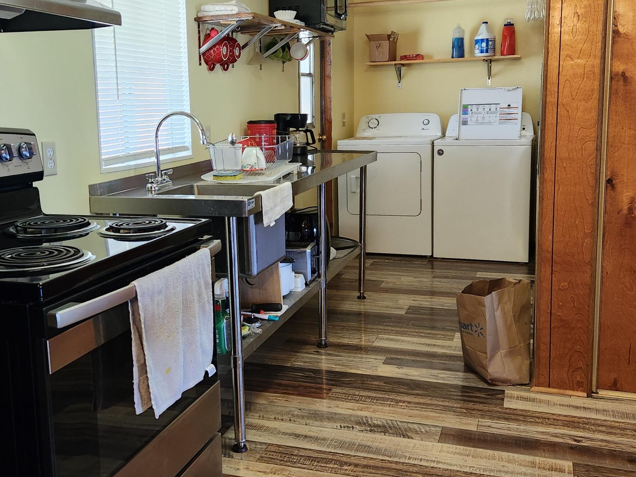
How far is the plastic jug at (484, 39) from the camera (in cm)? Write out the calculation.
Edges: (484, 20), (484, 57)
Real span ≈ 30.3 cm
Apparent span = 57 - 20 = 37 px
Focal length ≈ 720 px
Distance from the camera = focal length · real span / apparent span = 720 · 30.3 / 37 = 589.6 cm
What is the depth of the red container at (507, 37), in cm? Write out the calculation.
Edges: (509, 19), (507, 55)
Real span ≈ 29.9 cm
Apparent span = √((509 - 507)² + (55 - 19)²) = 36 px
Distance from the camera = focal length · real span / apparent span = 720 · 29.9 / 36 = 598.0 cm
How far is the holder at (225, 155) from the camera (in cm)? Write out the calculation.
Edges: (208, 150), (242, 150)
Real span ≈ 14.6 cm
Apparent span = 242 - 208 = 34 px
Distance from the camera = focal length · real span / apparent span = 720 · 14.6 / 34 = 309.2 cm
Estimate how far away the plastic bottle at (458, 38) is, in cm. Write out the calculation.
Edges: (459, 23), (458, 58)
Real span ≈ 28.6 cm
Apparent span = √((459 - 458)² + (58 - 23)²) = 35 px
Distance from the camera = focal length · real span / apparent span = 720 · 28.6 / 35 = 588.3 cm
